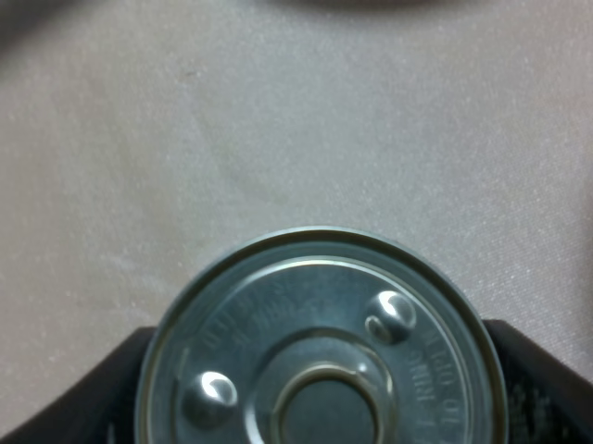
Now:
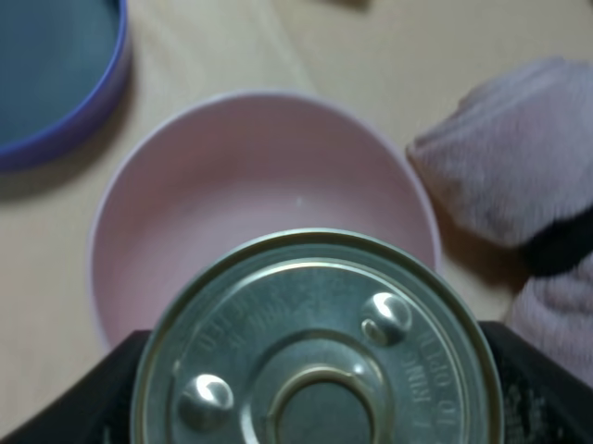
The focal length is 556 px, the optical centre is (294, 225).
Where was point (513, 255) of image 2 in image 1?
out of view
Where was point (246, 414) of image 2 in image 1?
moved
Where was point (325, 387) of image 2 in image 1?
moved
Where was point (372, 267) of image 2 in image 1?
moved
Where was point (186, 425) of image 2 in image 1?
on the gripper
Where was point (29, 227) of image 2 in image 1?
[392, 46]
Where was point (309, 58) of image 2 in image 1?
out of view
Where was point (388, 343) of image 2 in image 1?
moved
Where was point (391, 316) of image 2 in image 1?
moved
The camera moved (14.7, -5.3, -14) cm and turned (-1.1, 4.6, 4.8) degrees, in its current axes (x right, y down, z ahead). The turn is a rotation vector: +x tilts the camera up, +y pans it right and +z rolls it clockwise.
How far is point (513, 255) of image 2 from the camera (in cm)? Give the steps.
Match in image 1: out of view, so can't triangulate
Estimated depth ≈ 32.5 cm
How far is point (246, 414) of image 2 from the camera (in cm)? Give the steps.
Match in image 1: it moved, so can't triangulate
Estimated depth ≈ 9.0 cm
